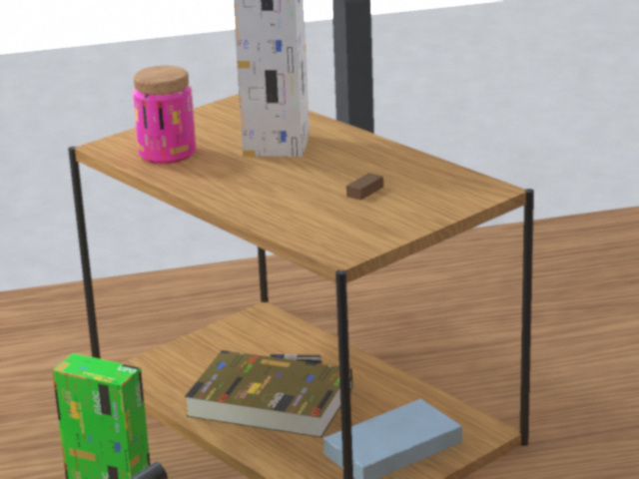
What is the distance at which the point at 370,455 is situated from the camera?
1.767 meters

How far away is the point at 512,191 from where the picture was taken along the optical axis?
5.606ft

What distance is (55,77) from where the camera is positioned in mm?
5673

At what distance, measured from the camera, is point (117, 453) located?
5.627ft

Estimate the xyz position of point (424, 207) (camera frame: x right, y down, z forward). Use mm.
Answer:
(112, -35, 1679)

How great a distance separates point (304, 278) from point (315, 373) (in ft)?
1.146

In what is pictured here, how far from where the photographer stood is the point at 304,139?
183.0cm

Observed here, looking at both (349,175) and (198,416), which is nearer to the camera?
(349,175)

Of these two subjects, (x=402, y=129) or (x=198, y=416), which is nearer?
(x=198, y=416)

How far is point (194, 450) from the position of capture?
6.103 feet

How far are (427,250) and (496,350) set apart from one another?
313 millimetres

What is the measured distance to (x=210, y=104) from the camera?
6.531ft

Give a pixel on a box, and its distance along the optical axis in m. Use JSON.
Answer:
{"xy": [395, 439], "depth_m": 1.794}

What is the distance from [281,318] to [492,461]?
421 mm

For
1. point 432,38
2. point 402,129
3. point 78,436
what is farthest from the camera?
point 432,38

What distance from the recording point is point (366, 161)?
5.909 ft

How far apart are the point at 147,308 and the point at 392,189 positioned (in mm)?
585

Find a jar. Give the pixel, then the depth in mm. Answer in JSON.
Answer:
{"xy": [164, 115], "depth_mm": 1784}

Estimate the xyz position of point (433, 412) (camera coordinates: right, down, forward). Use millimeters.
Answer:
(134, 203, 1844)
